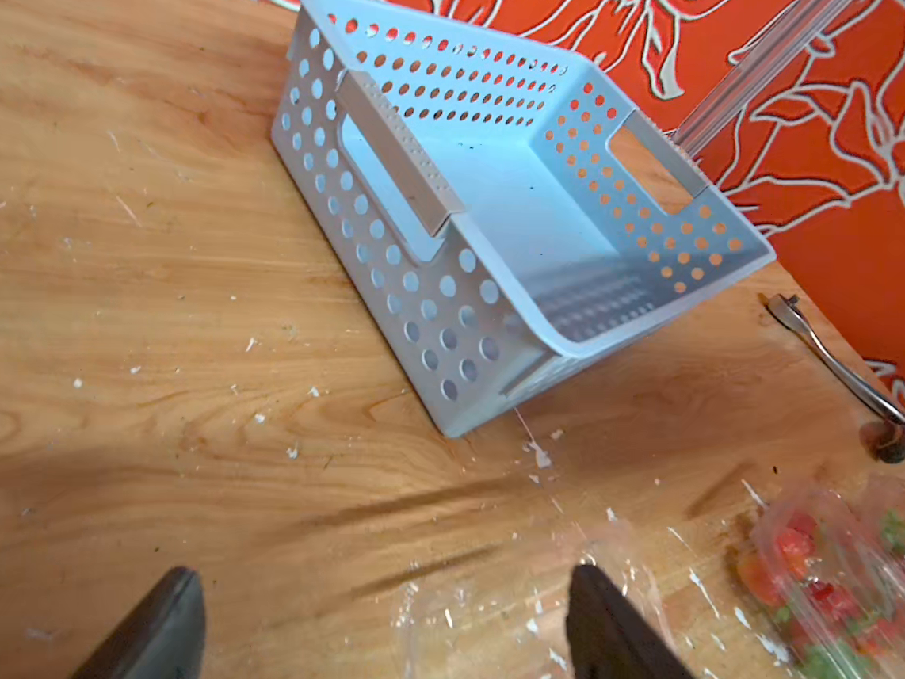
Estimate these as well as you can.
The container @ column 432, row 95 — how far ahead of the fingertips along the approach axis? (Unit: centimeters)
Around 31.1 centimeters
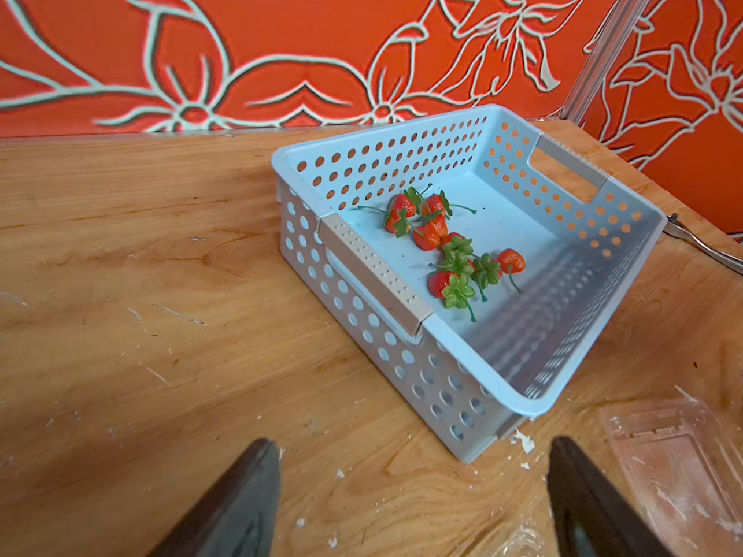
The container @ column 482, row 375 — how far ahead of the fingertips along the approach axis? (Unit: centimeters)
Around 6.7 centimeters
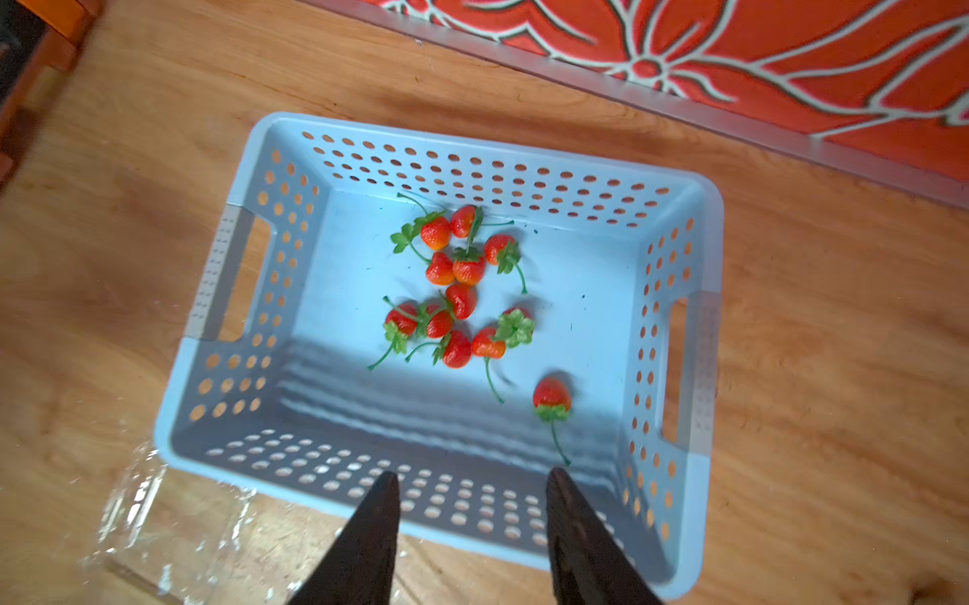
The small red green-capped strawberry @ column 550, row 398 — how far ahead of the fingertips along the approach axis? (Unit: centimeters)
Around 12.8 centimeters
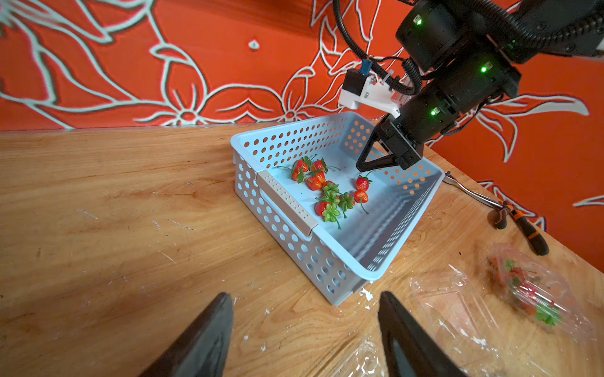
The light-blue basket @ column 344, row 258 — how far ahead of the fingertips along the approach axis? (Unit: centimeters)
Around 6.8 centimeters
